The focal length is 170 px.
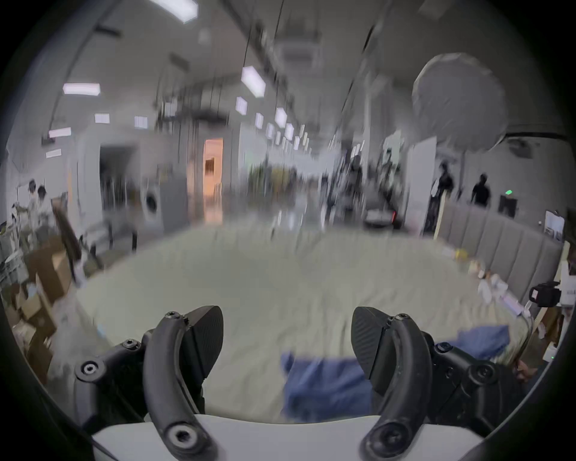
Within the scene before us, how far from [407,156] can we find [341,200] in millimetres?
2024

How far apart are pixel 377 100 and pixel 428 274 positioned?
22.057ft

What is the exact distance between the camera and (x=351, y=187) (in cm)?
405.2

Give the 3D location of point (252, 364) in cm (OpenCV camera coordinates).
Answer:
(-7.6, 28.2, 28.6)

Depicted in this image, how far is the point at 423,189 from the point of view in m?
2.42

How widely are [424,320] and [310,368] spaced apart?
15.48 inches

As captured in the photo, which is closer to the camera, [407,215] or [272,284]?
[272,284]

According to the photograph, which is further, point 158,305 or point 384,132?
point 384,132

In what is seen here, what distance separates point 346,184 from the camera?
403.3cm

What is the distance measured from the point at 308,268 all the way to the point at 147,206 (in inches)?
106.85

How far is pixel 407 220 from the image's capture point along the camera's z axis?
313.6 cm

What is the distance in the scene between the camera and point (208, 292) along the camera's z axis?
508mm

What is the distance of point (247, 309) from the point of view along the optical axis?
0.46m

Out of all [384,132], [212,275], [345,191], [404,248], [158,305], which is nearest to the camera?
[158,305]

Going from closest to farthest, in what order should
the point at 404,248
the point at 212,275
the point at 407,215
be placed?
the point at 212,275, the point at 404,248, the point at 407,215

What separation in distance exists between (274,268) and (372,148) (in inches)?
240.87

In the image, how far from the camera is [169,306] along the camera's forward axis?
41.1cm

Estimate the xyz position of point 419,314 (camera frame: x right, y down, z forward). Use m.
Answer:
(0.424, 0.271, 0.402)

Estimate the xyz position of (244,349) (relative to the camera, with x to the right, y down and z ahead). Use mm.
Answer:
(-101, 270, 323)

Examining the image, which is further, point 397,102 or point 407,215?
point 397,102

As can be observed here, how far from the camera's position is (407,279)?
609 millimetres

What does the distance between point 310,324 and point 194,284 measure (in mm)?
419

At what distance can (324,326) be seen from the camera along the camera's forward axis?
40.2 centimetres
